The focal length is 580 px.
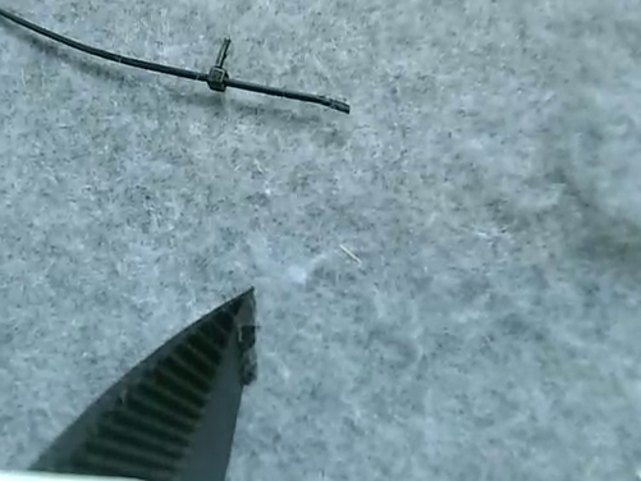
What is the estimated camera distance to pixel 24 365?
0.148m

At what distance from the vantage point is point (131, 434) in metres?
0.090

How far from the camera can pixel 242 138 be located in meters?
0.147

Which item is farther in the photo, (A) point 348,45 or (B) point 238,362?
(A) point 348,45

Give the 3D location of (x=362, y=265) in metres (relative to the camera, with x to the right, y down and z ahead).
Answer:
(0.010, 0.006, 0.139)

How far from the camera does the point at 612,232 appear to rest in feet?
0.432

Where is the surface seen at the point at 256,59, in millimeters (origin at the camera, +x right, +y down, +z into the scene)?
(-17, -47, 149)

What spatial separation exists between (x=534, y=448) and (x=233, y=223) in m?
0.085

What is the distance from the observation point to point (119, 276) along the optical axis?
0.485 ft

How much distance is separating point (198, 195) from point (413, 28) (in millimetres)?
68

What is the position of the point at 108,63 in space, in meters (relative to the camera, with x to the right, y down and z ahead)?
(-0.059, -0.049, 0.155)

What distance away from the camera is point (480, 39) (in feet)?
0.462

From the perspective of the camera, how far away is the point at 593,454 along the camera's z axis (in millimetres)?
127

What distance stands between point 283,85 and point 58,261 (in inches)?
2.98

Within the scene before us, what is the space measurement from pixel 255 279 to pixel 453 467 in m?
0.061

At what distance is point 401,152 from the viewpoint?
140 millimetres

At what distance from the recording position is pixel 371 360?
0.136m

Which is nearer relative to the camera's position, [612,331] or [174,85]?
[612,331]

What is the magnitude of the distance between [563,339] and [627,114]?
0.053 meters

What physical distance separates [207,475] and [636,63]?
126mm
